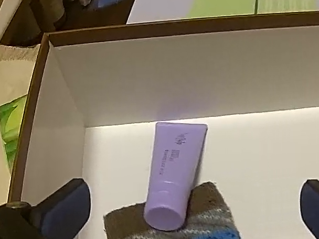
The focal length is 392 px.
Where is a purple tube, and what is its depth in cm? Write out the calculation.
Pixel: (174, 172)
Endpoints: (149, 173), (197, 179)
Span in pixels = √((197 − 149)² + (179 − 173)²) = 48 px
Physical span ≈ 3.5 cm
Depth = focal length × physical span ÷ span in pixels = 392 × 3.5 ÷ 48 = 28.6 cm
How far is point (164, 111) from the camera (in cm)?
33.3
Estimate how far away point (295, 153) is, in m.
0.322
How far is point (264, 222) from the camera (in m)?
0.286
